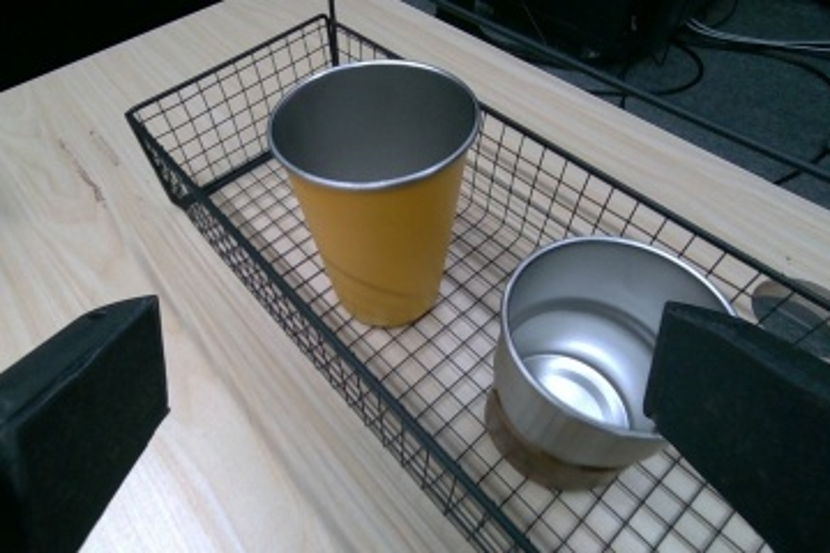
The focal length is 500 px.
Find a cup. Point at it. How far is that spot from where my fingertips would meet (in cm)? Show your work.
Where the fingertips would meet: pixel (394, 305), depth ≈ 11.2 cm
Cup: pixel (376, 120), depth ≈ 24.6 cm
Ahead = object depth - fingertip depth = 24.6 - 11.2 = 13.4 cm
Right of the fingertips ≈ 0.2 cm
Down from the fingertips ≈ -8.3 cm
Total distance = sqrt(ahead^2 + right^2 + down^2) = sqrt(13.4^2 + 0.2^2 + (-8.3)^2) = 15.8 cm
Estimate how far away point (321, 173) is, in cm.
25.2
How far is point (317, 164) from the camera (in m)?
0.247
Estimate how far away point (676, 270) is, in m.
0.183
